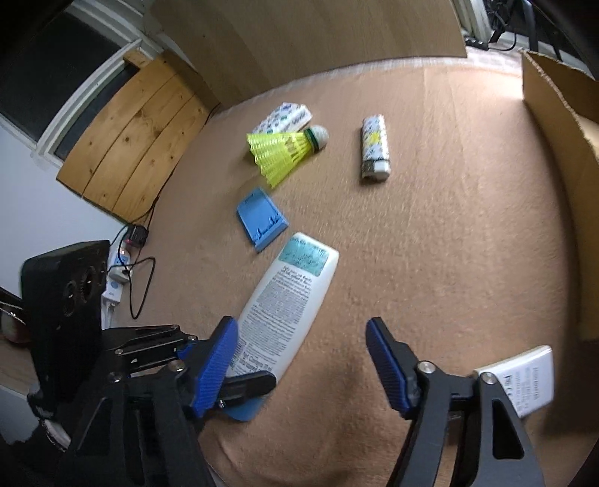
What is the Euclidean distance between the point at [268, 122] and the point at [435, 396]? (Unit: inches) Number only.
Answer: 12.0
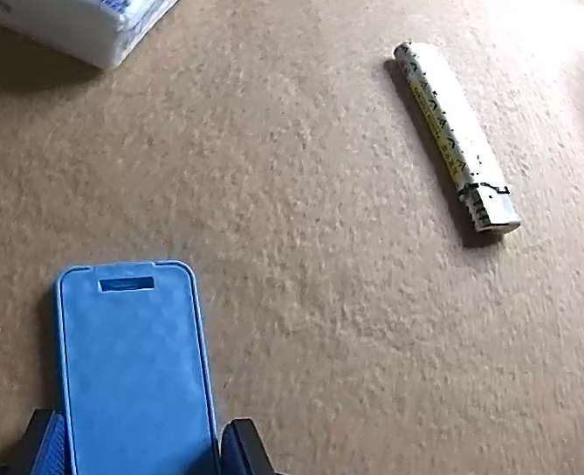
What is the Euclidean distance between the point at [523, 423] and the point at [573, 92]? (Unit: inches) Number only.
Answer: 7.8
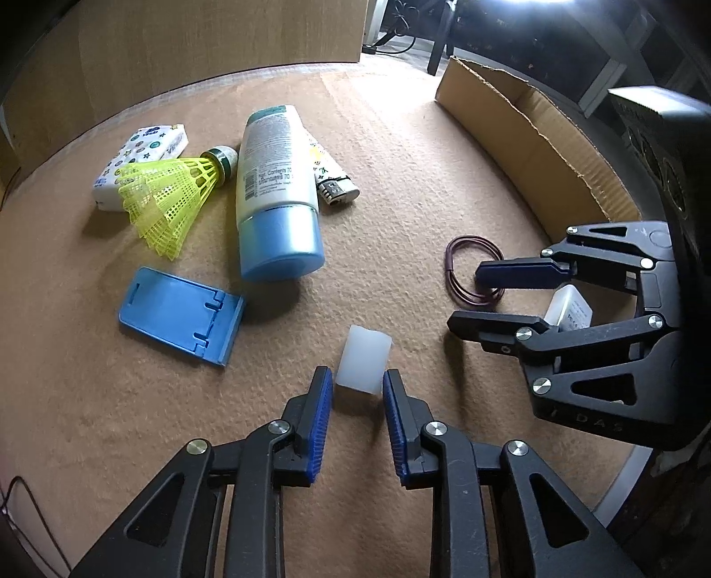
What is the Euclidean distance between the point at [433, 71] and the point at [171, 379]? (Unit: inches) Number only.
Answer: 19.2
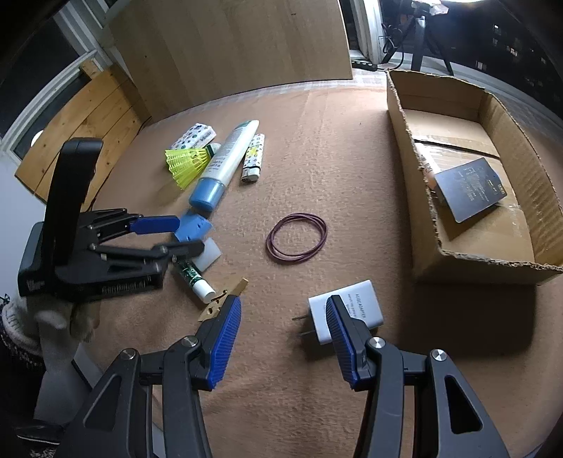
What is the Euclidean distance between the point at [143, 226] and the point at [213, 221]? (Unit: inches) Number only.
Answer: 3.2
